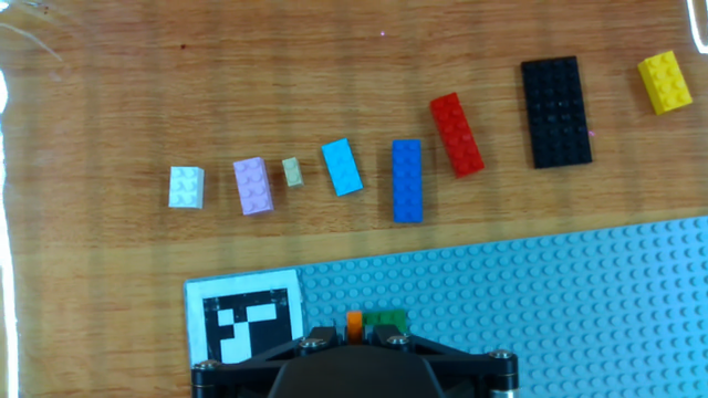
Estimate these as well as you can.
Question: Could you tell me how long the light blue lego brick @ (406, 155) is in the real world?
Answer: It's 1.8 in long.

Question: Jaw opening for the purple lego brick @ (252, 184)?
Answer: About 0.7 in across.

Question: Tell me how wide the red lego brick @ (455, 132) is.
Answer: Close to 0.7 in.

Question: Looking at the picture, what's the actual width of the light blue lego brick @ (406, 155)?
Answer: It's about 0.6 in across.

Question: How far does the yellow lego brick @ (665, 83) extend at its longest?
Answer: It's 1.2 in long.

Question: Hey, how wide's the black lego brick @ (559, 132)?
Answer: I'd say 1.2 in.

